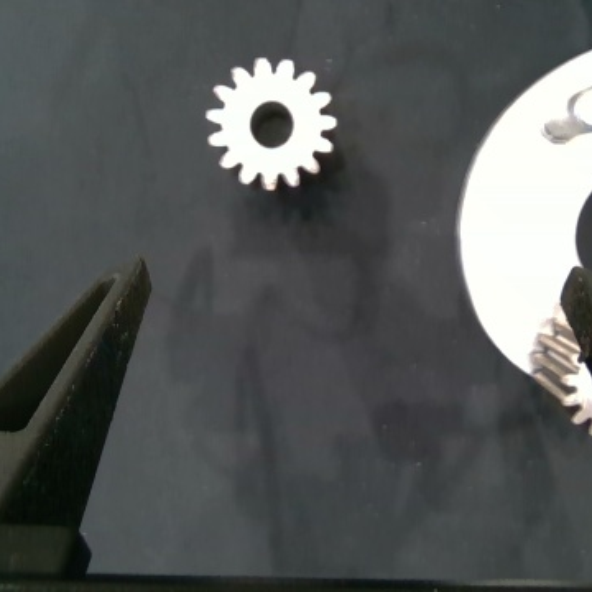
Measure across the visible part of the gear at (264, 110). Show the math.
Actual span ≈ 3.9 cm
Opposite edges: (244, 69), (299, 178)
Span in the image = √((299 - 244)² + (178 - 69)²) = 122 px
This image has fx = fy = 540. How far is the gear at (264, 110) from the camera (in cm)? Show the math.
Distance from the camera = focal length × actual span / span in the image = 540 × 3.9 / 122 = 17.3 cm
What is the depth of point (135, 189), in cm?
20.1
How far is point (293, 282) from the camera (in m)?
0.21
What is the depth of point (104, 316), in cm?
10.1
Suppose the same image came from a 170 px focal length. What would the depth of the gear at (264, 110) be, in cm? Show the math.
Distance from the camera = focal length × actual span / span in the image = 170 × 3.9 / 122 = 5.4 cm
